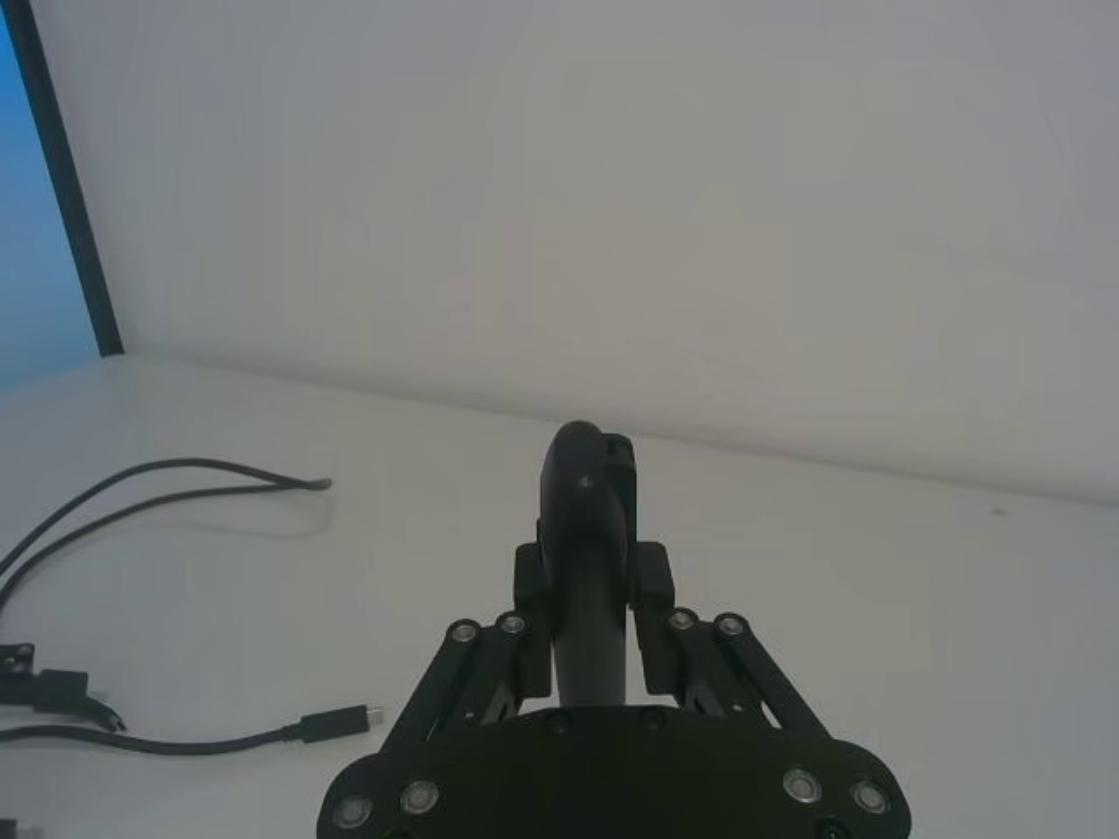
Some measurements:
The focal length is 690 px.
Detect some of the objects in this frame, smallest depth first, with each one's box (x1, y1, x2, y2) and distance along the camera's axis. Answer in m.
1. black plastic connector: [285, 704, 381, 743], 0.307 m
2. black USB cable: [0, 458, 383, 757], 0.321 m

